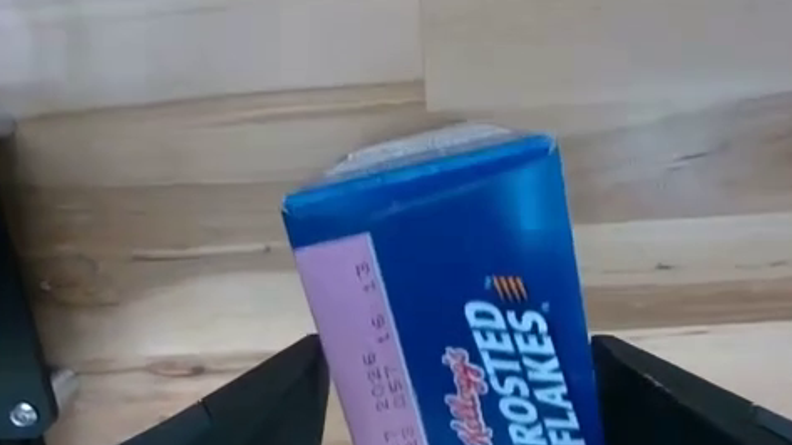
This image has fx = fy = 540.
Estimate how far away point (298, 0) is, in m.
0.184
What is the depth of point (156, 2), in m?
0.184
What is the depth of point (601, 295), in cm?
21.5
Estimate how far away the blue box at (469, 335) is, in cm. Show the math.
Physical size ≈ 4.2 cm
Opposite edges: (329, 363), (584, 314)
Apparent size = √((584 − 329)² + (363 − 314)²) = 260 px
Depth = focal length × physical size ÷ apparent size = 540 × 4.2 ÷ 260 = 8.7 cm
